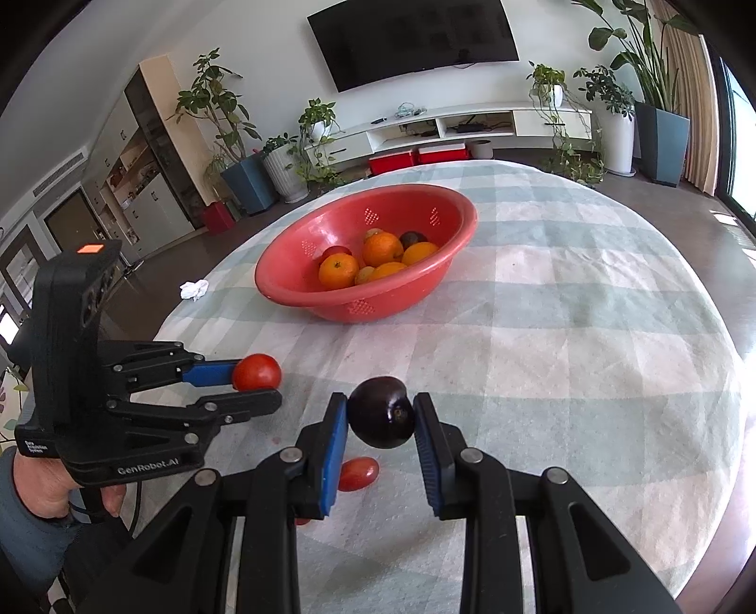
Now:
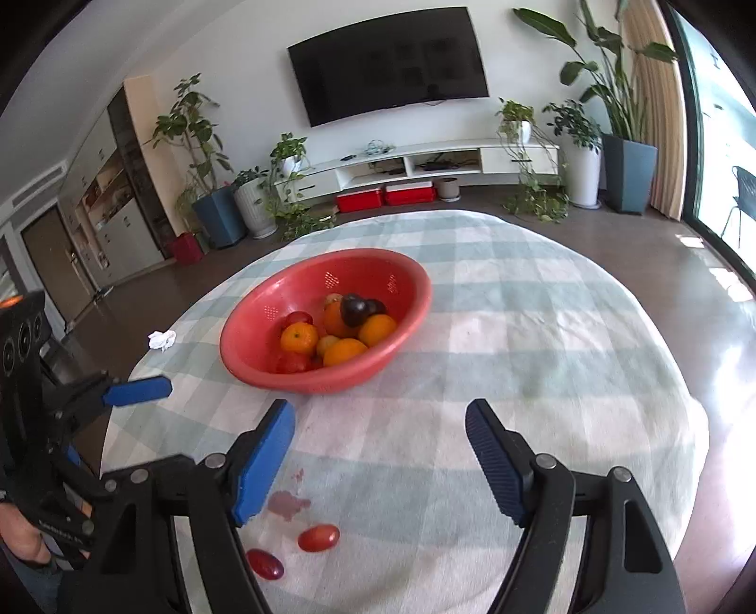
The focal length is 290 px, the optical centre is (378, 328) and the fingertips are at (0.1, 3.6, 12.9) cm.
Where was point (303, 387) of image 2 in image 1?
[342, 305]
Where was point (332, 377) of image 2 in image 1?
[376, 288]
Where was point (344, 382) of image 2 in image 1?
[385, 301]
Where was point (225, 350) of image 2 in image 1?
[261, 279]
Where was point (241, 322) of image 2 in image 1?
[278, 252]
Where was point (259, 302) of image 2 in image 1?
[296, 237]
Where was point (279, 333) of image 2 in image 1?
[317, 266]
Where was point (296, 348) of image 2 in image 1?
[335, 278]
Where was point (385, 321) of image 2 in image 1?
[427, 247]
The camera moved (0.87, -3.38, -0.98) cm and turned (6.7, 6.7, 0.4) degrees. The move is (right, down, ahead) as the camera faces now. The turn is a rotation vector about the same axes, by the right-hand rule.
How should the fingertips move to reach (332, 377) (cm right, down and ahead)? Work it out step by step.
Same point in image 1: (376, 288)
Lens distortion: small
Corrected for the turn = (376, 288) rotated by (-6.7, -6.7, -0.4) degrees = (342, 322)
Parallax in y = 322 − 377 = -55 px
Pixels from centre = 322 − 328 = -6 px
Depth = (focal length × move down − pixels from centre × move ahead) ÷ parallax = (290 × (-3.38) − (-6) × (-0.98)) ÷ (-55) = (-980.2 − 5.88) ÷ (-55) = -986.08 ÷ (-55) = 17.9 cm
Right of the camera = (x − centre x) × depth ÷ focal length = (332 − 378) × 17.9 ÷ 290 = -2.8 cm
Down from the camera = (y − centre y) × depth ÷ focal length = (377 − 328) × 17.9 ÷ 290 = 3.0 cm
From the fingertips = (right, down, depth) − fingertips = (-2.8, 3.0, 17.9) − (0.1, 3.6, 12.9) = (-2.9, -0.6, 5.0) cm
Between the fingers? no
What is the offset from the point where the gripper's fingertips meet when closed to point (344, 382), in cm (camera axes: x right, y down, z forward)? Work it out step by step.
Same point in image 1: (385, 301)
Lens distortion: small
Corrected for the turn = (385, 301) rotated by (-6.7, -6.7, -0.4) degrees = (351, 335)
Parallax in y = 335 − 382 = -47 px
Pixels from centre = 335 − 328 = 7 px
Depth = (focal length × move down − pixels from centre × move ahead) ÷ parallax = (290 × (-3.38) − 7 × (-0.98)) ÷ (-47) = (-980.2 − (-6.86)) ÷ (-47) = -973.34 ÷ (-47) = 20.7 cm
Right of the camera ≈ -2.5 cm
Down from the camera ≈ 4.0 cm
From the fingertips = (right, down, depth) − fingertips = (-2.5, 4.0, 20.7) − (0.1, 3.6, 12.9) = (-2.6, 0.4, 7.8) cm
Between the fingers? no
